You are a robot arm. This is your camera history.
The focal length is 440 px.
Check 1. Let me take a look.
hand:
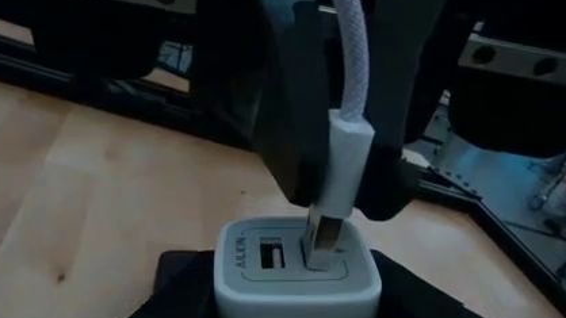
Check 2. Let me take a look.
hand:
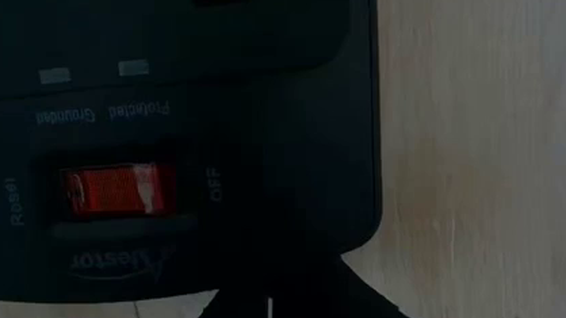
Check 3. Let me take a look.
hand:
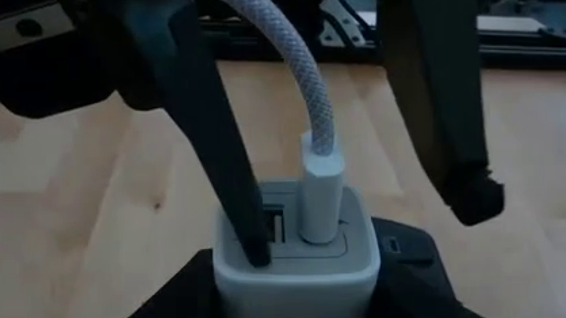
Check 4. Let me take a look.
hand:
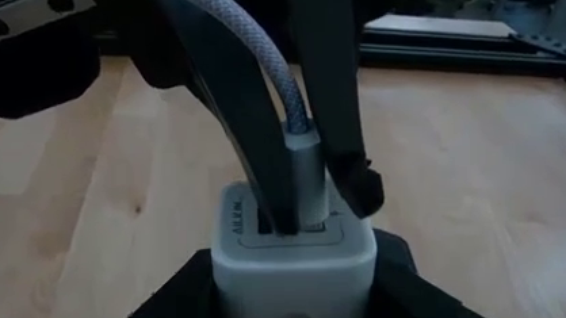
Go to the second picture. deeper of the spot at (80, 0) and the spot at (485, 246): spot at (485, 246)
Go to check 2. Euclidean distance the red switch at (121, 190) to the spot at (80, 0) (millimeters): 32
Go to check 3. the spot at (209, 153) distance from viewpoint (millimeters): 81
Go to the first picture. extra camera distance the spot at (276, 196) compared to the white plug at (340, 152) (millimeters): 352
